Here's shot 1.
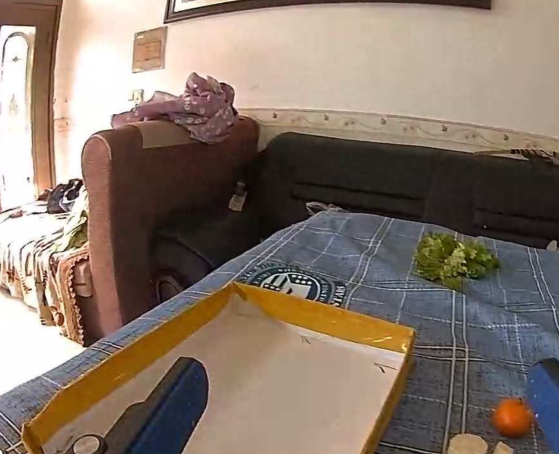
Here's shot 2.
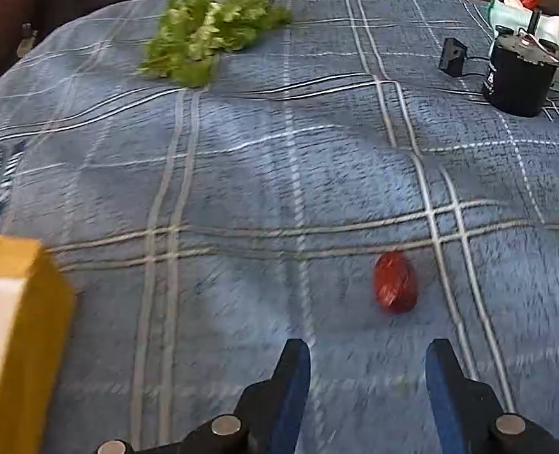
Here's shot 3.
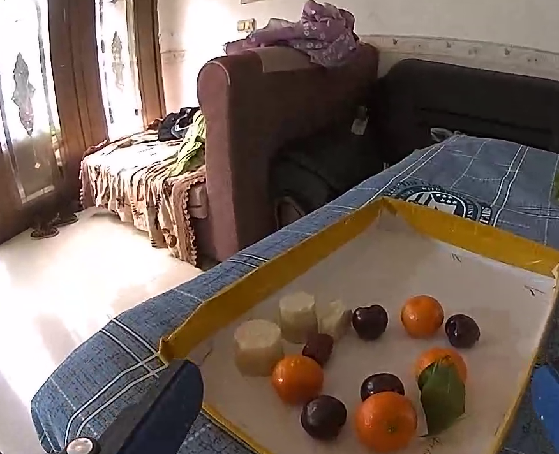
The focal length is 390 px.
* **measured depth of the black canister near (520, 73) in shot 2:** 24.5 centimetres
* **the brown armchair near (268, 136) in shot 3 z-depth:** 150.7 centimetres
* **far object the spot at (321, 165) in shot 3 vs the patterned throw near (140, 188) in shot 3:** the patterned throw near (140, 188) in shot 3
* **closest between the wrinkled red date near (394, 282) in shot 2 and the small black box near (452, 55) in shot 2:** the wrinkled red date
